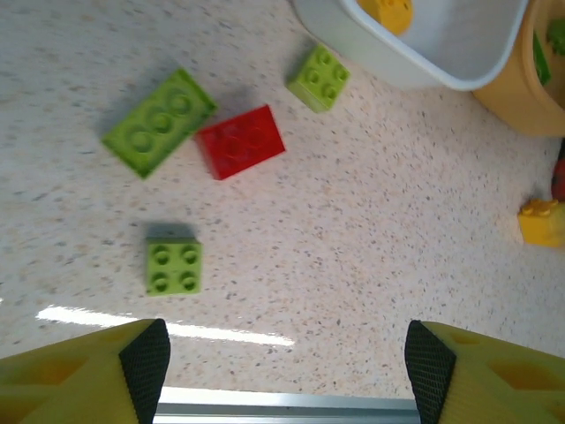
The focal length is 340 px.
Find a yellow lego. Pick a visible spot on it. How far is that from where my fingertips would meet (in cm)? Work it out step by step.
Where the fingertips would meet: pixel (287, 337), depth ≈ 9.3 cm
Yellow lego: pixel (540, 218), depth ≈ 34.9 cm
Forward = object depth - fingertip depth = 34.9 - 9.3 = 25.6 cm
Right of the fingertips ≈ 26.4 cm
Down from the fingertips ≈ -2.7 cm
Total distance = sqrt(forward^2 + right^2 + down^2) = sqrt(25.6^2 + 26.4^2 + (-2.7)^2) = 36.9 cm
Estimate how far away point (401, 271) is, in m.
0.307
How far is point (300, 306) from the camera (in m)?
0.267
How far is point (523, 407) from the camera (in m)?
0.053
